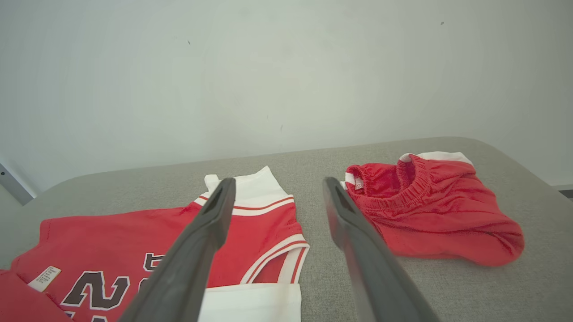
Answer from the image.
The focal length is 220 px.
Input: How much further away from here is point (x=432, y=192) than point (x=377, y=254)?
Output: 0.166 m.
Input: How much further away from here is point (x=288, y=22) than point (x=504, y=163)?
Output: 0.116 m.
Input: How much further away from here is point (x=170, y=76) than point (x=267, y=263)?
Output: 0.310 m.
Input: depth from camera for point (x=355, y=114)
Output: 0.565 m.
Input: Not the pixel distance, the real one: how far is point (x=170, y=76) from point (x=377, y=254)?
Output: 0.629 m.
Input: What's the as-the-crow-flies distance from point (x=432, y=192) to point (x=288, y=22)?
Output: 0.438 m.
